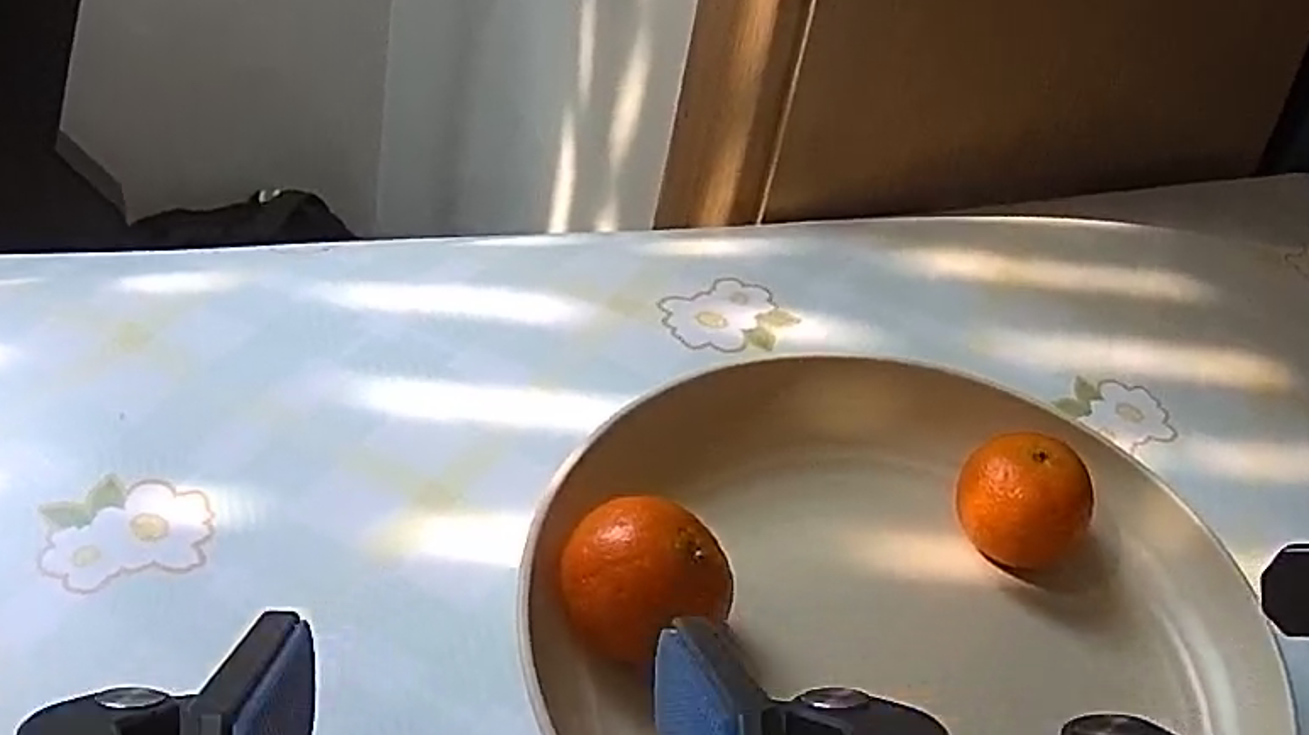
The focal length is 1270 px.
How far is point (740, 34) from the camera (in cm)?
46.8
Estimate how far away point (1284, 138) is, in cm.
56.6
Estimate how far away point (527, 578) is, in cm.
27.3
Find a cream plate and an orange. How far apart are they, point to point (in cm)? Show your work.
Cream plate: at (817, 463), depth ≈ 34.4 cm
Orange: at (637, 569), depth ≈ 27.2 cm
Difference in the image plane ≈ 6.2 cm
Depth difference = 34.4 - 27.2 = 7.2 cm
Total distance = √(difference in the image plane² + depth difference²) = √(6.2² + 7.2²) = 9.5 cm
